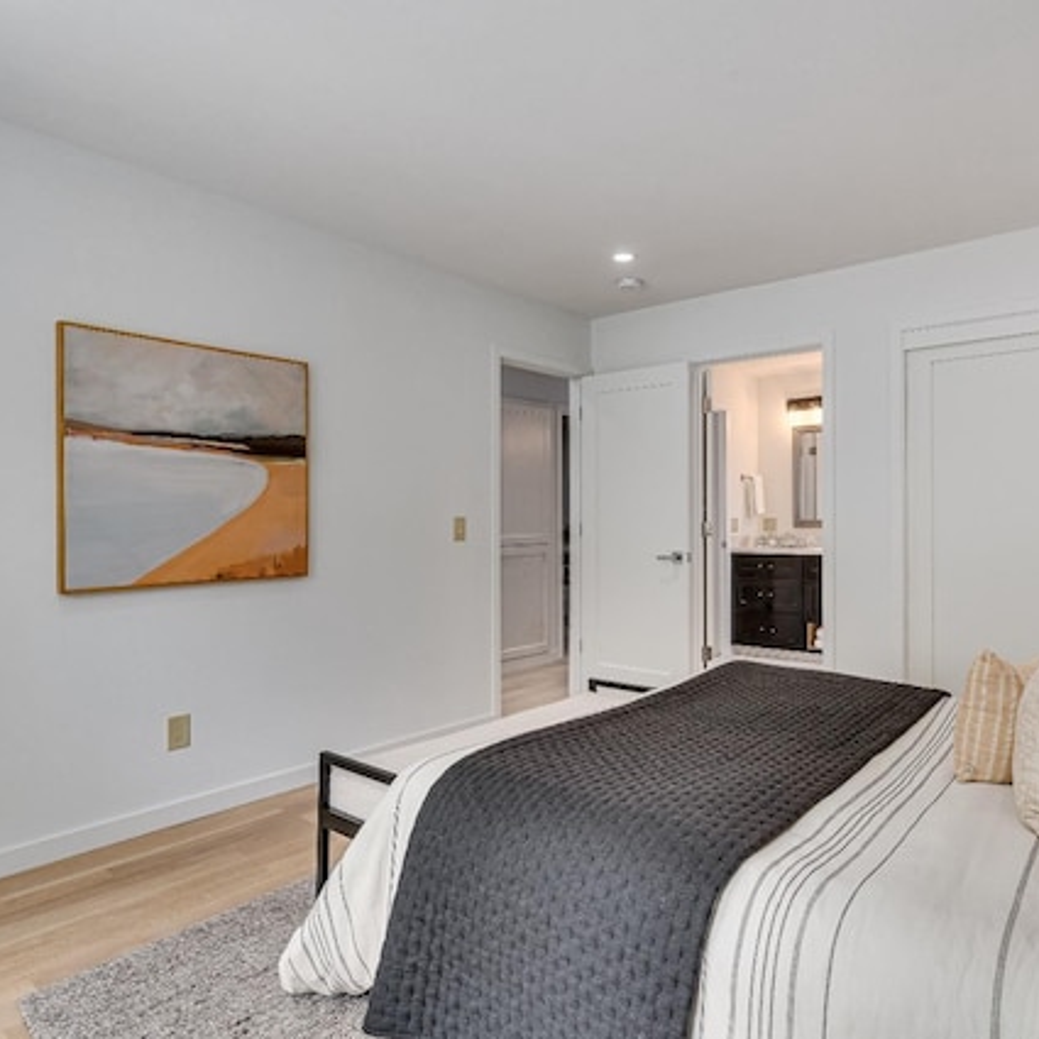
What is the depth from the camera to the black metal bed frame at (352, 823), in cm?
206.4
